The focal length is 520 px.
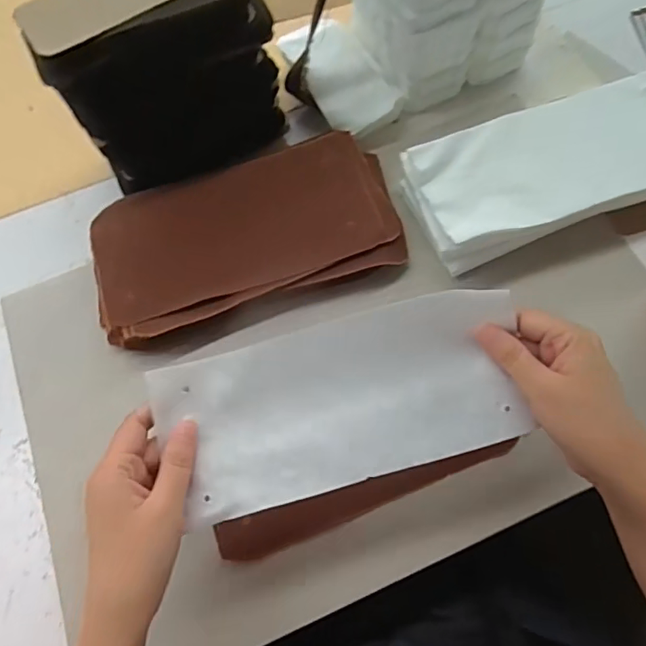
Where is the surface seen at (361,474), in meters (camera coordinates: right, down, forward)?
(0.025, 0.098, 0.339)

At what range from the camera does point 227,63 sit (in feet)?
1.56

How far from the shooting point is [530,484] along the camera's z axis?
16.14 inches

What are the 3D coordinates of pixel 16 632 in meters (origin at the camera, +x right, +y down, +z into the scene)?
(-0.225, 0.227, 0.385)

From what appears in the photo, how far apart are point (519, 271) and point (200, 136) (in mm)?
328

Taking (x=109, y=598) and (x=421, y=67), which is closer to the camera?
(x=109, y=598)

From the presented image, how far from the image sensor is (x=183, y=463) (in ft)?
1.10

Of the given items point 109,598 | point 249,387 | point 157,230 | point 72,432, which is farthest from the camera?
point 157,230

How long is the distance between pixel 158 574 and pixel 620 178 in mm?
462

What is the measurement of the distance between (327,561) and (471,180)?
334 mm

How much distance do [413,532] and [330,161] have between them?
1.107ft

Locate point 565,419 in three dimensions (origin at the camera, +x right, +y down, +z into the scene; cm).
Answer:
(15.0, 6.0, 32.3)

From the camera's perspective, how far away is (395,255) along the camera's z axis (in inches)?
18.59

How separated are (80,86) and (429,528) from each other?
44.9cm

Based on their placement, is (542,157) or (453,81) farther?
(453,81)

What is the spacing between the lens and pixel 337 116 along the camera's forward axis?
0.52 metres

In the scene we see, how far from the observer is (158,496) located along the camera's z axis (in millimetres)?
322

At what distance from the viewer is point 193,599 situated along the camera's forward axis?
371 mm

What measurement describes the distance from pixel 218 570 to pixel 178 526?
0.271ft

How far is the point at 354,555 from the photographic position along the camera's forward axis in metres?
0.39

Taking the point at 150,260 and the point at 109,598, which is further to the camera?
the point at 150,260

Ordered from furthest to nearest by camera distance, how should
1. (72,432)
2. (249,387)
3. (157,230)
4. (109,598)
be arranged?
(157,230) > (72,432) > (249,387) > (109,598)

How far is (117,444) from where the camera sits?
33.0cm
